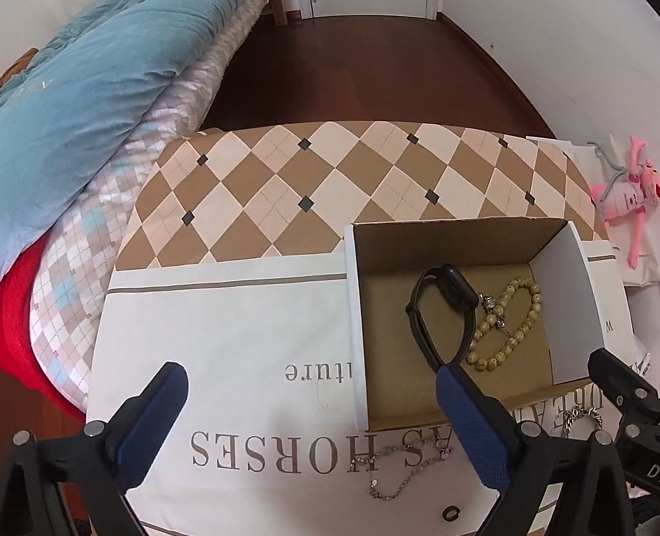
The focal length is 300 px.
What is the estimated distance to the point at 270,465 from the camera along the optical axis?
7.20 inches

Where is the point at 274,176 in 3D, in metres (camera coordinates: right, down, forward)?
(-0.056, -0.094, 0.295)

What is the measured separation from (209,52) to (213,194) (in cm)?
44.0

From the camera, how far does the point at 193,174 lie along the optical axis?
0.31m

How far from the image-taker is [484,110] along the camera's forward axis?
3.348 feet

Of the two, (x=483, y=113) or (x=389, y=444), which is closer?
(x=389, y=444)

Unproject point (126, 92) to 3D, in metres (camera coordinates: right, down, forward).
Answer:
(-0.254, -0.229, 0.272)

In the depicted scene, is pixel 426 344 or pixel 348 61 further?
pixel 348 61

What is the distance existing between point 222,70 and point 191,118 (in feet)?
0.64

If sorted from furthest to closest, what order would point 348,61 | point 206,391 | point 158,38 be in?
point 348,61 → point 158,38 → point 206,391

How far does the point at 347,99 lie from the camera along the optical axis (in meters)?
1.05

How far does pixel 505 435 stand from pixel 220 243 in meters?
0.26

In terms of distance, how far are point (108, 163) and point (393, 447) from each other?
448 mm

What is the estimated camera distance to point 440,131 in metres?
0.31

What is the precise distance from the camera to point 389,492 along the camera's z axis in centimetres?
17.1

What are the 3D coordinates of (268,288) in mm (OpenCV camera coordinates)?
(-50, 17, 243)

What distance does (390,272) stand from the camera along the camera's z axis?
24.1 cm

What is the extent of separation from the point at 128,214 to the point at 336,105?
0.96 metres

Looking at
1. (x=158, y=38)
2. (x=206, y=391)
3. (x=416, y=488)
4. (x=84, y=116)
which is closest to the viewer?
(x=416, y=488)

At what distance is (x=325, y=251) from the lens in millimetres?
255

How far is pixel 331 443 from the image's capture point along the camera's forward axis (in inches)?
7.47

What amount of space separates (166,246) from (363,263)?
0.630ft

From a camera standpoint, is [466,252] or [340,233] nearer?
[466,252]
